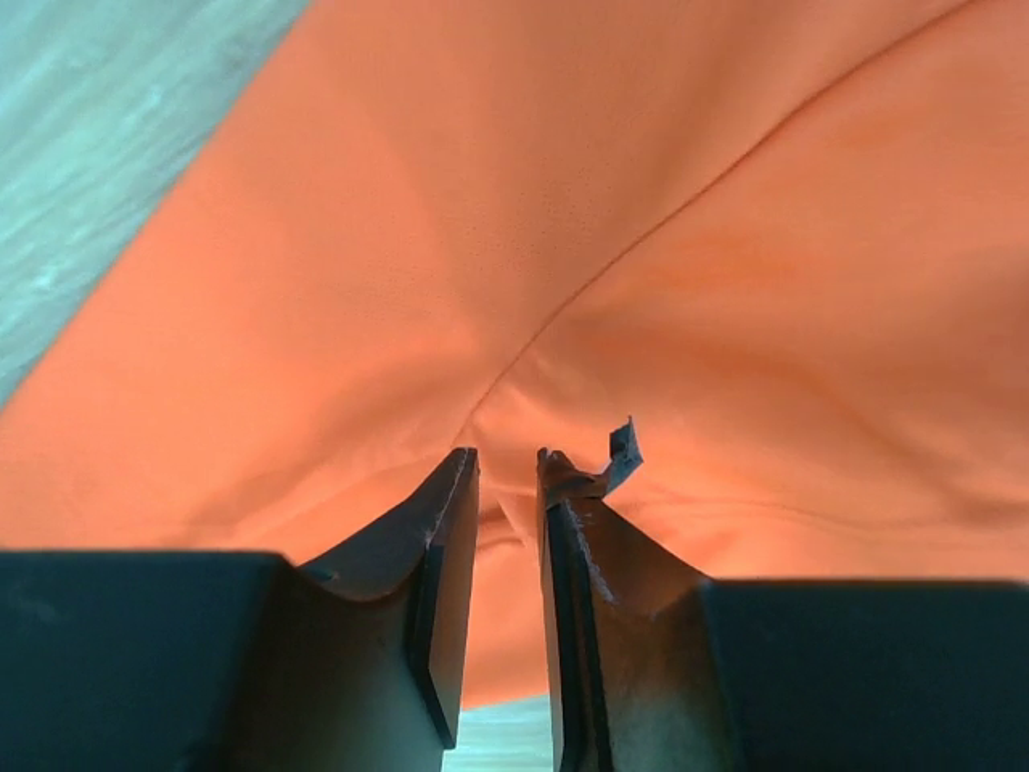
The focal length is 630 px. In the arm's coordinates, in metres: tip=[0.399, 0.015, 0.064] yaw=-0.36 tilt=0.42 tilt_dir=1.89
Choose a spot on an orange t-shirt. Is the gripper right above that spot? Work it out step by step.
Orange t-shirt: pixel (502, 225)
Spot straight below the gripper: (554, 359)
Error right in the picture: about -0.016 m
Error up in the picture: about 0.040 m
Picture right, in the arm's axes = (cos(yaw), sin(yaw)) = (cos(-0.36), sin(-0.36)) = (0.936, -0.352)
Picture up, in the arm's axes = (-sin(yaw), cos(yaw)) = (0.352, 0.936)
Move = error right * picture right + error up * picture up = -0.016 * (0.936, -0.352) + 0.040 * (0.352, 0.936) = (-0.001, 0.043) m
New position = tip + move = (0.399, 0.015) + (-0.001, 0.043) = (0.398, 0.058) m
Distance to move = sqrt((-0.001)^2 + 0.043^2) = 0.043 m
Lined up (within 0.02 m)? 0.043 >= 0.02, so no
